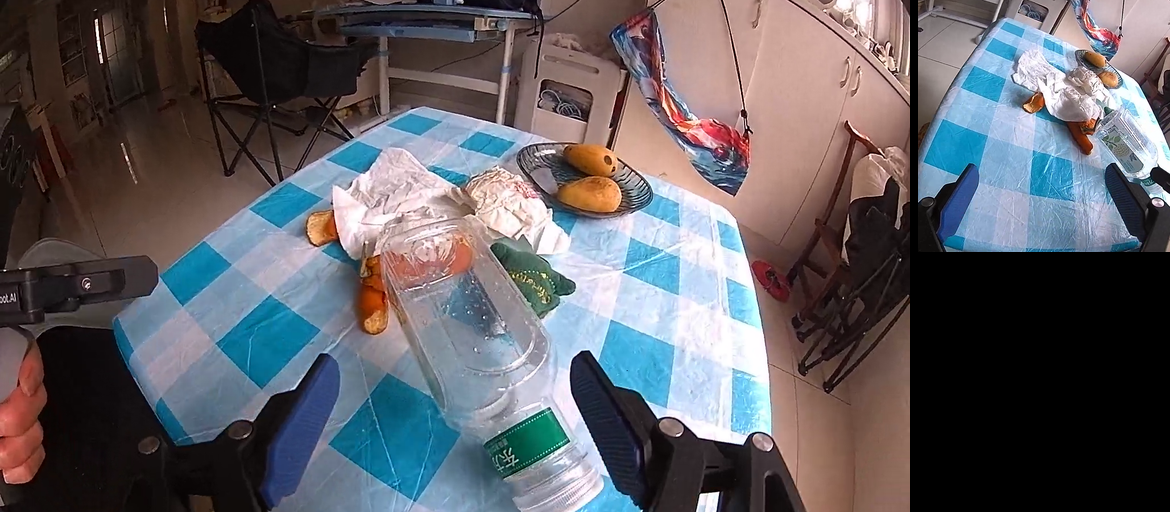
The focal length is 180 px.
**Could you check if the bottle located at [1126, 144] is closer to the camera than 20 inches? True or false?**
true

**Could you check if the spot at pixel [943, 47] is closer to the camera than 50 inches? True or false?**
true

**Could you check if the spot at pixel [1057, 104] is closer to the camera than 5 inches? True or false?**
false

**Could you check if the spot at pixel [1030, 11] is closer to the camera than 20 inches? True or false?**
false

**Could you check if the spot at pixel [922, 222] is closer to the camera than 1 inch? True or false?**
false

**Could you check if the spot at pixel [1094, 87] is closer to the camera than 9 inches? True or false?**
false

